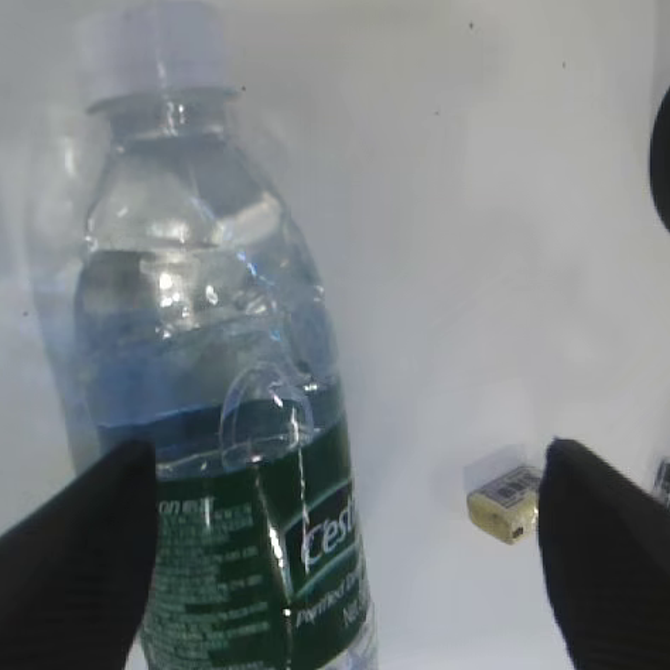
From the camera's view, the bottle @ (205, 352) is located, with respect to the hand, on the left.
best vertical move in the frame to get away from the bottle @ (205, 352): down
